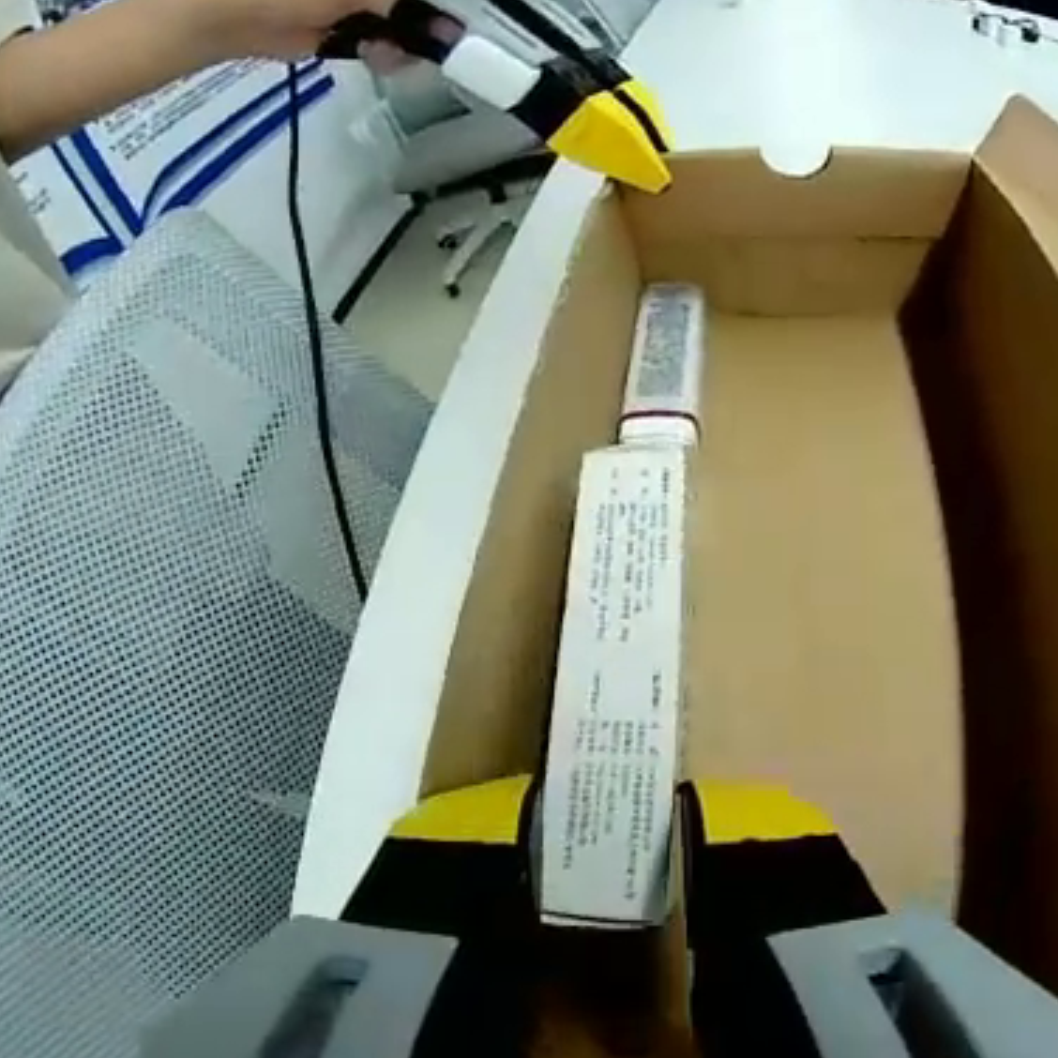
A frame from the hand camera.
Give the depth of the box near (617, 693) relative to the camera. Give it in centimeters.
The depth is 12.0 cm.
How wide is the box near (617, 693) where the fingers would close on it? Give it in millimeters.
I'd say 26 mm.
